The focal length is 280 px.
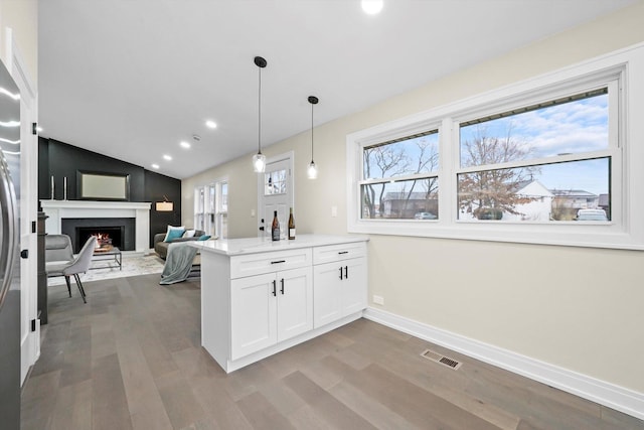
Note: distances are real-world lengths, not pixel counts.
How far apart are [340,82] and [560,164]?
1.97m

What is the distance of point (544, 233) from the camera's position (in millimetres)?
1968

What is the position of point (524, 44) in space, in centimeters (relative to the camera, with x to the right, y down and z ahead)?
(148, -124, 200)

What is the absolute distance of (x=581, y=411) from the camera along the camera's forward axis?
1.65 m

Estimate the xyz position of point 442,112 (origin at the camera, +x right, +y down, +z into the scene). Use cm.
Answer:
(108, -92, 247)

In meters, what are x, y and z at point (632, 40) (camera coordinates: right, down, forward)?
(1.84, -1.03, 1.63)

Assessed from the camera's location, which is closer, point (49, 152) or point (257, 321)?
point (257, 321)

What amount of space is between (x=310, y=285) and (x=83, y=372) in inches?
71.8

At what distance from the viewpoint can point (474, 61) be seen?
2.24 meters

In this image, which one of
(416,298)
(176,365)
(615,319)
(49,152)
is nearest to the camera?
(615,319)

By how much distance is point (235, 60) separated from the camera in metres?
2.69

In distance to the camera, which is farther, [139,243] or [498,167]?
[139,243]

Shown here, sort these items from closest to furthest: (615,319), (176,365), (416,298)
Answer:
(615,319) → (176,365) → (416,298)

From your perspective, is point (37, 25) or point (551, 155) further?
point (37, 25)

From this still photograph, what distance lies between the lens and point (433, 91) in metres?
2.54

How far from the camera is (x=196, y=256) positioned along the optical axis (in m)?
5.15

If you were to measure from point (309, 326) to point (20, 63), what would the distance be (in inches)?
112

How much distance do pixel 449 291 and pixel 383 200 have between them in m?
1.15

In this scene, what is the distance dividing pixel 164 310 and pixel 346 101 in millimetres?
3300

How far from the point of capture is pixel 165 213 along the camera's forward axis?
29.1 ft

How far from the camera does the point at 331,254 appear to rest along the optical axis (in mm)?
2713

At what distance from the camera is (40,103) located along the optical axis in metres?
4.56

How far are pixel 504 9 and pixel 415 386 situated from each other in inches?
101
